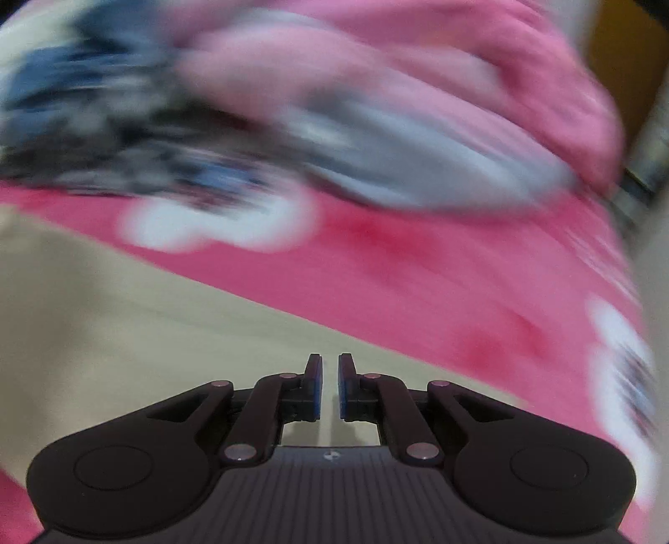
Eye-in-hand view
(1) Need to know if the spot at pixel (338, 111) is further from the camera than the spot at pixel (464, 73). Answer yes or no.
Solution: No
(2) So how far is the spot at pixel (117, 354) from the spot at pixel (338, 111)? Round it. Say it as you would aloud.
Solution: Thirty centimetres
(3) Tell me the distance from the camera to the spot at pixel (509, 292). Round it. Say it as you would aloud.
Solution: Twenty-five centimetres
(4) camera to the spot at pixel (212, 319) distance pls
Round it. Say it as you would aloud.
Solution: Twenty centimetres
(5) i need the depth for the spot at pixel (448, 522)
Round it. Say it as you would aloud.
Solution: Four centimetres
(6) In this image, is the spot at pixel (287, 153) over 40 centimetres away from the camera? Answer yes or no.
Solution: No
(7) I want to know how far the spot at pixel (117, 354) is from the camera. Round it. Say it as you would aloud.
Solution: Seventeen centimetres
